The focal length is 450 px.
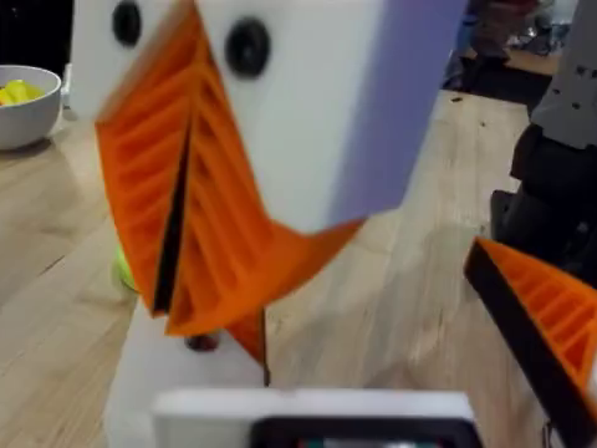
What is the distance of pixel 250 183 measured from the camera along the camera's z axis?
10.5 cm

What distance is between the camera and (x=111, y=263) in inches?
15.89

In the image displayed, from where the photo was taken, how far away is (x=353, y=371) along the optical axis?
34.6cm

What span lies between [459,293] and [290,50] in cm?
39.4

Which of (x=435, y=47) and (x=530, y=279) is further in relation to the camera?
(x=530, y=279)

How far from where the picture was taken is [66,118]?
634 millimetres

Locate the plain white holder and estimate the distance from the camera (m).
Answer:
[158, 361], 0.119 m

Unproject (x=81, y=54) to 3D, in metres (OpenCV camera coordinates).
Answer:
(-0.064, -0.050, 0.129)

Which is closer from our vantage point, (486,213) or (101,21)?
(101,21)

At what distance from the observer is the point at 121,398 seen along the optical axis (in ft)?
0.360

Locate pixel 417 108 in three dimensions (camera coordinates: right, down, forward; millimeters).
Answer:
(23, -23, 93)

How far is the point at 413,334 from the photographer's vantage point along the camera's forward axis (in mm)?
385

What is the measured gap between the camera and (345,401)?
10.1 cm

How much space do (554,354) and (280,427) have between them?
0.101 meters

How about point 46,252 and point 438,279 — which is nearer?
point 46,252

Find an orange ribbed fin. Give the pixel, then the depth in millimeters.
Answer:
[539, 325], 169 millimeters

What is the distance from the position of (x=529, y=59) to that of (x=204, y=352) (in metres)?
1.726

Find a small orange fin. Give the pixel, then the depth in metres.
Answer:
(294,254), 0.102 metres

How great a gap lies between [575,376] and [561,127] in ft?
1.066

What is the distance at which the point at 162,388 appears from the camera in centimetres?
11.3
